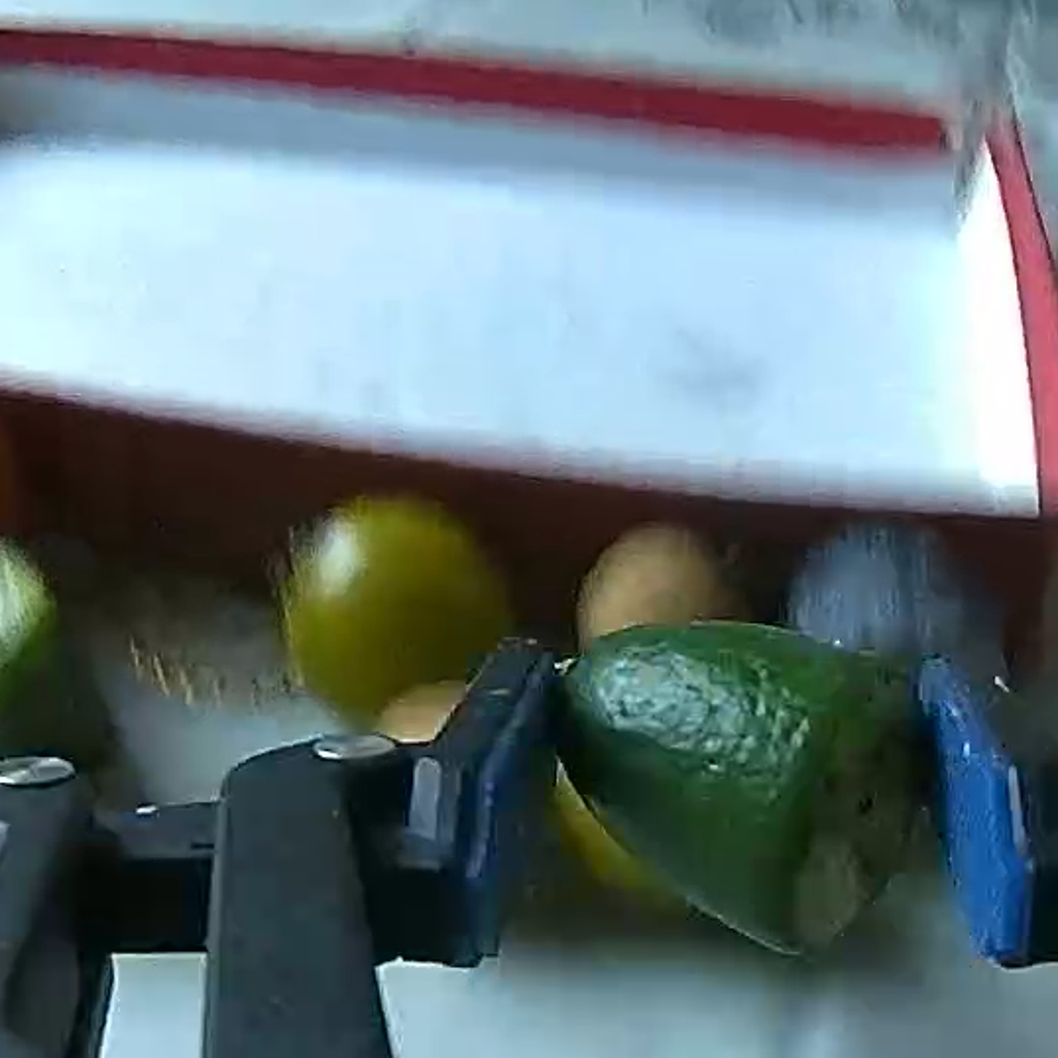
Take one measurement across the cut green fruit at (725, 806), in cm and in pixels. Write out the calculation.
True size ≈ 2.7 cm
Edges: (695, 905), (779, 631)
Size in pixels = √((779 - 695)² + (905 - 631)²) = 287 px
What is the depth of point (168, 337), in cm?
30.8
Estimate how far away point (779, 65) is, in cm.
52.8
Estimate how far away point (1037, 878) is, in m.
0.09
